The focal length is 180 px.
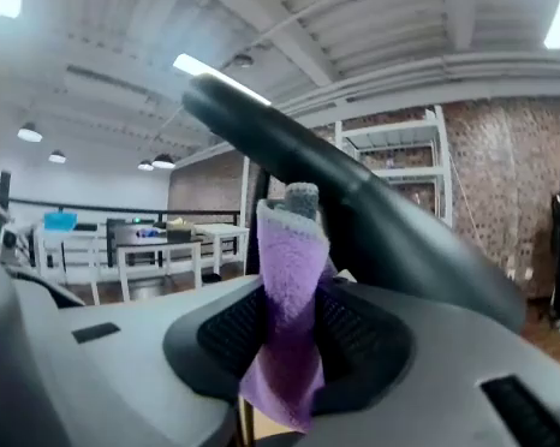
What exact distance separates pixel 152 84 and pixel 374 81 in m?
2.928

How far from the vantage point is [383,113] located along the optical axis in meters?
1.764

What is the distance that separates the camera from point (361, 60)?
4.980 ft

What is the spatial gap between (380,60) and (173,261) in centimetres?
418.7

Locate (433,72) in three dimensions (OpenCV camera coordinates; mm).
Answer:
(1581, -1462, 1065)

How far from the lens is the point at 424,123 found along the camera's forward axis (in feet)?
3.500

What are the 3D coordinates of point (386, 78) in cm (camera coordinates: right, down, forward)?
(117.5, -154.3, 138.5)

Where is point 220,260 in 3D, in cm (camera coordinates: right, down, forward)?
(-104.0, 66.1, 317.1)

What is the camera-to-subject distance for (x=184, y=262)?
289.0 centimetres

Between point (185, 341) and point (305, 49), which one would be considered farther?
point (305, 49)

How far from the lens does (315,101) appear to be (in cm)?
200.6

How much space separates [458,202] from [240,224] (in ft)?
10.840

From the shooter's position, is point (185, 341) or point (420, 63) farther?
point (420, 63)

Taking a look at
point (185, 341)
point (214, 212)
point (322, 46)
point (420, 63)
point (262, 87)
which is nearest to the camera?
point (185, 341)

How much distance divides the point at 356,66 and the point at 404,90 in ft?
2.285

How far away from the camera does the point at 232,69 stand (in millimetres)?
1866

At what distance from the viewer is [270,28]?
0.959 m

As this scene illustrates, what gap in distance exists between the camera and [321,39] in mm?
1294

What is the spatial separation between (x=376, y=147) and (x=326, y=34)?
55.65 inches

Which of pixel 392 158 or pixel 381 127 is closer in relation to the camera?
pixel 381 127

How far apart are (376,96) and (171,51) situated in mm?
2751

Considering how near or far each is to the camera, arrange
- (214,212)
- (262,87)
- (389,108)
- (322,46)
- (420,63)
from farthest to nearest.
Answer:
(214,212), (262,87), (389,108), (322,46), (420,63)

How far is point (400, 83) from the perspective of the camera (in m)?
1.363
